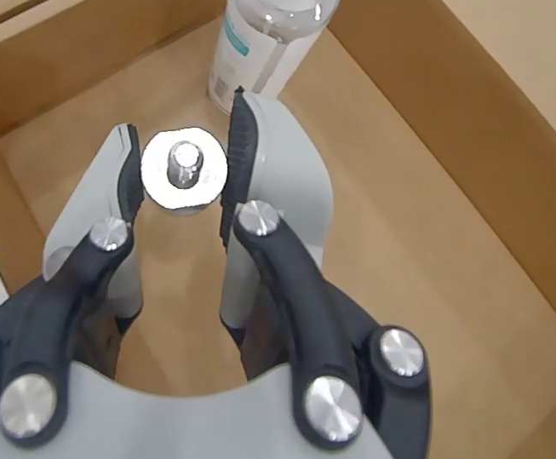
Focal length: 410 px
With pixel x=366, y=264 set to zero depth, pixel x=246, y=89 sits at -0.051 m.
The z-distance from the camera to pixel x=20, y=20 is 0.136 m.
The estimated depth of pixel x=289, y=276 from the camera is 0.084 m.
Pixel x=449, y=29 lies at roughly 0.188 m from the camera.
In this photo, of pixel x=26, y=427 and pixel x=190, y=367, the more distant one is pixel x=190, y=367.
